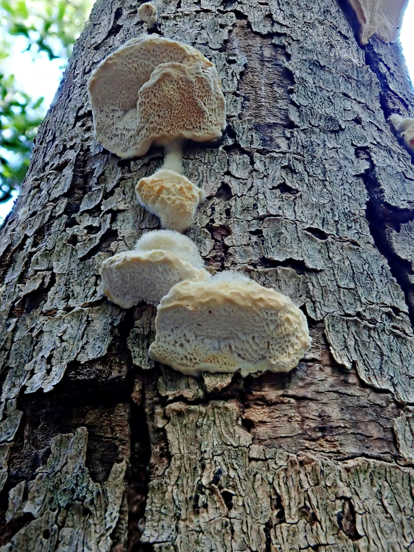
Is pixel x=371, y=247 in front of the fungus cap @ x=228, y=329, as seen from the camera?
no
Can you tell how far pixel x=34, y=462 is from the camera in millimeters?
287 millimetres
what depth is pixel x=272, y=211 at
Report lengths in millimeters.
355 millimetres
Tell me how far it is between pixel x=34, y=462 and the fungus cap @ x=228, y=329. Report lengths in millimeters.
112 millimetres
Pixel x=2, y=280 is less than 800 millimetres from camera, true?
yes
